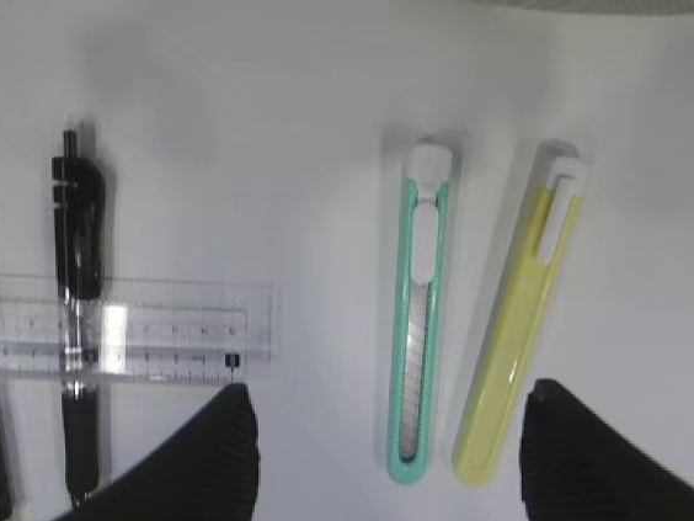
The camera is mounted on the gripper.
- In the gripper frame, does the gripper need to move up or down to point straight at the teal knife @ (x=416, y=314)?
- Down
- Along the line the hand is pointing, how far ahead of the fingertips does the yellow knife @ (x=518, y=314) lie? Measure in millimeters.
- 93 mm
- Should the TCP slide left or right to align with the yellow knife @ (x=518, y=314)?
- Right
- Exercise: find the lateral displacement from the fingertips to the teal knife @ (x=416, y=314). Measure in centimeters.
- Right: 1.3 cm
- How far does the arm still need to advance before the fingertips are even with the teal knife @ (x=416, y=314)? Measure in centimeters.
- 9.9 cm
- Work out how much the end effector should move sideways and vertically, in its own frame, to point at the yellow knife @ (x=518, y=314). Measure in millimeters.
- Right: 50 mm and down: 32 mm
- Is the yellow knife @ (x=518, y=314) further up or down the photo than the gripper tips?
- Up
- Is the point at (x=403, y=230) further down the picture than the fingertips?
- No
